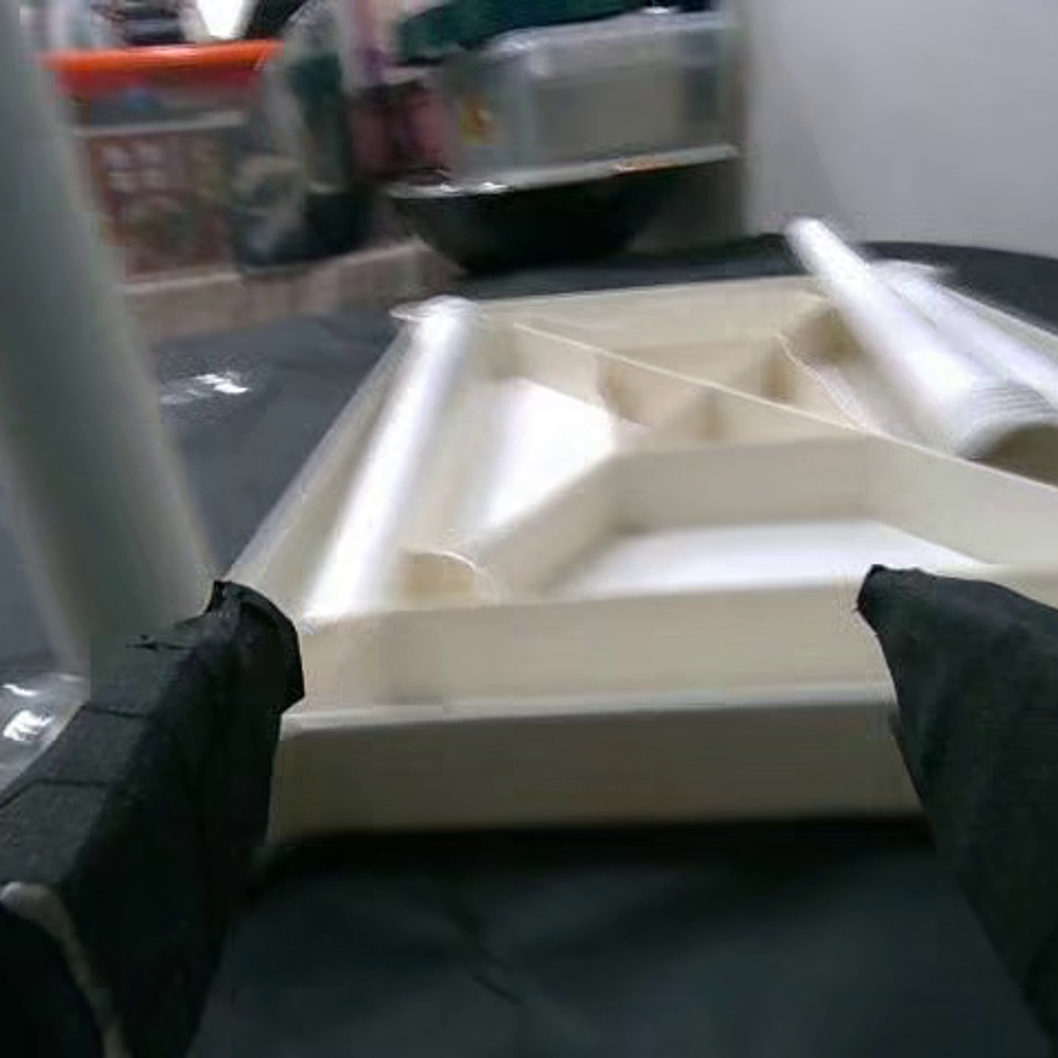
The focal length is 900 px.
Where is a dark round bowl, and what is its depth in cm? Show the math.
Pixel: (486, 225)
Opposite edges: (412, 228), (652, 216)
Span in pixels = √((652 - 412)² + (228 - 216)²) = 240 px
Physical span ≈ 23.8 cm
Distance from the camera = focal length × physical span / span in pixels = 900 × 23.8 / 240 = 89.2 cm
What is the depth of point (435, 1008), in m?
0.170
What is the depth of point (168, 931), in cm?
7.0
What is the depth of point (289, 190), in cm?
98.8
